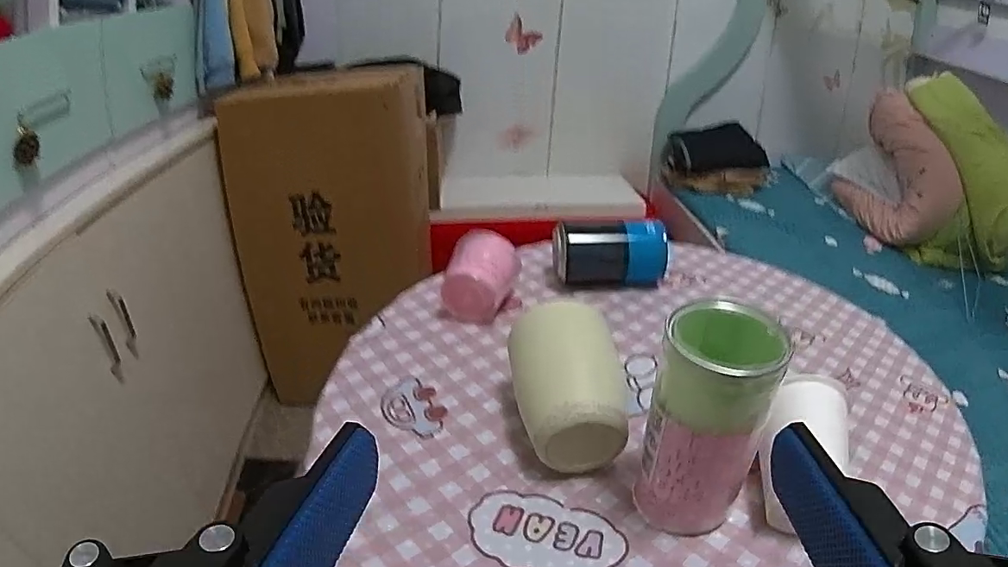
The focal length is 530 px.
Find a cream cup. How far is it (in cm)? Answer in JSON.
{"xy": [569, 398], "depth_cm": 31.7}
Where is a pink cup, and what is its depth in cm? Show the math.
Location: (478, 278)
Endpoints: (459, 320), (499, 234)
Size in the image = sqrt((499 - 459)^2 + (320 - 234)^2) = 95 px
Physical size: about 9.2 cm
Distance from the camera = focal length * physical size / size in the image = 530 * 9.2 / 95 = 51.3 cm
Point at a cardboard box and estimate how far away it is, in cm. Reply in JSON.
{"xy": [322, 217], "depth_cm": 106.6}
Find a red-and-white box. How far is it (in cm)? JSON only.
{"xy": [539, 209], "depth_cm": 158.1}
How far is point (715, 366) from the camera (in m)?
0.244
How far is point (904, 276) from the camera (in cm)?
127.9
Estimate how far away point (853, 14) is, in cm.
171.2
